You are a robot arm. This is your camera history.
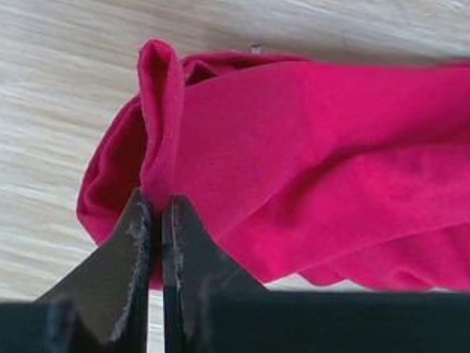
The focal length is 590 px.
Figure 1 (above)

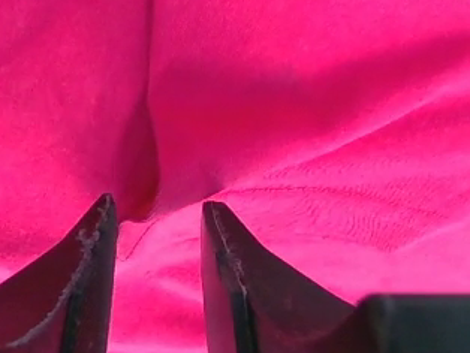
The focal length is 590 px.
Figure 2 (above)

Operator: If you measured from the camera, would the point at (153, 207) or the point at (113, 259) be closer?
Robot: point at (113, 259)
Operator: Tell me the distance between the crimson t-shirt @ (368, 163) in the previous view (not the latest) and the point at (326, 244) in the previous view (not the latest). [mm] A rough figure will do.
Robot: 45
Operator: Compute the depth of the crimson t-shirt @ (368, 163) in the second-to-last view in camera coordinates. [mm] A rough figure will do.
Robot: 289
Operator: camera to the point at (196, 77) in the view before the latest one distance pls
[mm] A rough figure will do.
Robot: 277
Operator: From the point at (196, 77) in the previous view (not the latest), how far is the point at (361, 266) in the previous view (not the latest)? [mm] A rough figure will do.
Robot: 130
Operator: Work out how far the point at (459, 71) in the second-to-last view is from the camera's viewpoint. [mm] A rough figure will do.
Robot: 292
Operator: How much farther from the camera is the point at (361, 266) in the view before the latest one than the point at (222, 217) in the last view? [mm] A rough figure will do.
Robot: 186
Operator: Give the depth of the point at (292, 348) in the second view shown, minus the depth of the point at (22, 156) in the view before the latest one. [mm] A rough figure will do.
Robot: -247
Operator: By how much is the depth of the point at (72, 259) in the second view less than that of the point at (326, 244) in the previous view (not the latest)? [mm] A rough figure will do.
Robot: 200
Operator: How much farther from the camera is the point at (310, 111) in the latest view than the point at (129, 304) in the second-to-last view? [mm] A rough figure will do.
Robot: 76
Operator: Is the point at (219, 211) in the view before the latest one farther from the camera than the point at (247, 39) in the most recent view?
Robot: yes
